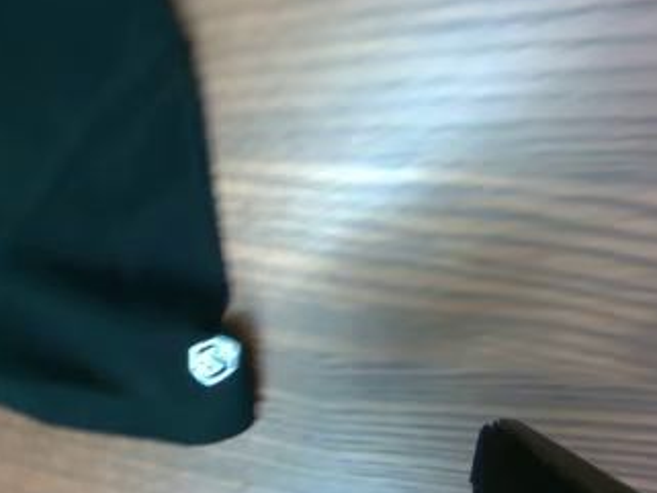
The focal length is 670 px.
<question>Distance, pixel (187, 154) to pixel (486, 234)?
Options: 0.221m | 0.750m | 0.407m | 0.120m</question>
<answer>0.120m</answer>
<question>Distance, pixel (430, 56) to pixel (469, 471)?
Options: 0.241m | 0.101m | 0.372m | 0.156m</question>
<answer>0.156m</answer>
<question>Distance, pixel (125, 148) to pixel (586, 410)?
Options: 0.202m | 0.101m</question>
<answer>0.202m</answer>
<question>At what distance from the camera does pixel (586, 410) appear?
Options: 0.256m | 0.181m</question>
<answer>0.256m</answer>
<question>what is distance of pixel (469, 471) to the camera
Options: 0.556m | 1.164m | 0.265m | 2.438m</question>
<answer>0.265m</answer>
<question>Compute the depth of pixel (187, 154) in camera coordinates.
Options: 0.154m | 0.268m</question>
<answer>0.268m</answer>
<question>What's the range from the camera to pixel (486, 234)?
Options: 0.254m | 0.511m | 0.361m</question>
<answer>0.254m</answer>
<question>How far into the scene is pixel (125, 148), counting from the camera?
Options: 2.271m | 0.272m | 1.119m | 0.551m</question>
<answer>0.272m</answer>
